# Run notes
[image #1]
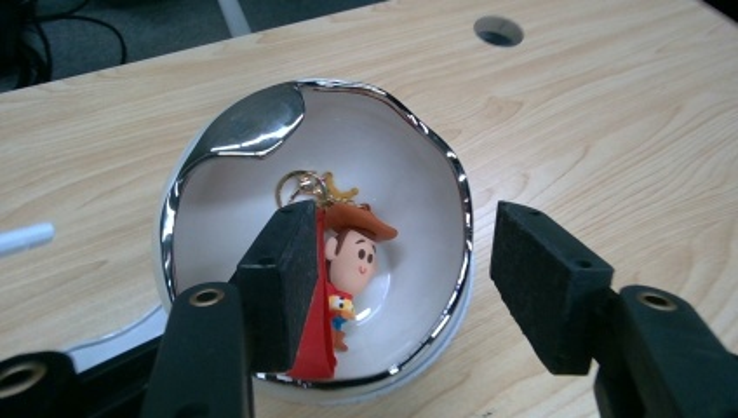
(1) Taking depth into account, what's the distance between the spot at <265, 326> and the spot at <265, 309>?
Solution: 4 mm
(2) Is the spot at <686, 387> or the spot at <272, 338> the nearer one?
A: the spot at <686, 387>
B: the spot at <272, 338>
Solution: A
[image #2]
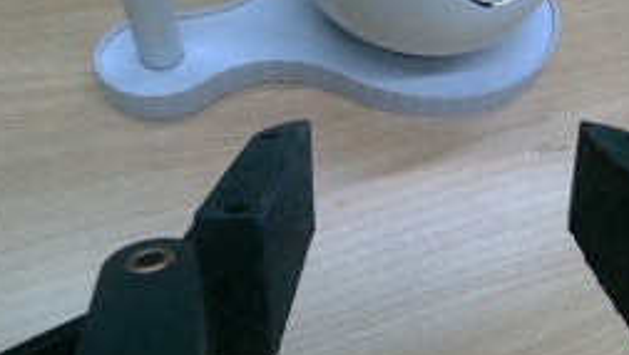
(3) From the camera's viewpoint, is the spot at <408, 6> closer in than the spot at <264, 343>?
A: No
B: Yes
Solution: A
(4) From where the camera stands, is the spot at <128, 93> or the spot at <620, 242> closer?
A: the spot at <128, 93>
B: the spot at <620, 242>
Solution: B
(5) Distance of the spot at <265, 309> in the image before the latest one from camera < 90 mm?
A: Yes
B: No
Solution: A
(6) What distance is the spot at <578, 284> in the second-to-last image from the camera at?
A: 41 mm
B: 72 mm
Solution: B
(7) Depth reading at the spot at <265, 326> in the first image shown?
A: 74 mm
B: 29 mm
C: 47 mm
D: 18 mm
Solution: A
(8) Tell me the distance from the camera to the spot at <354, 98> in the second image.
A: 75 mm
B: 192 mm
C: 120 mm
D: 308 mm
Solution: D
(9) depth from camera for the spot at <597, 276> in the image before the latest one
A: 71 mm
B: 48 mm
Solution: A
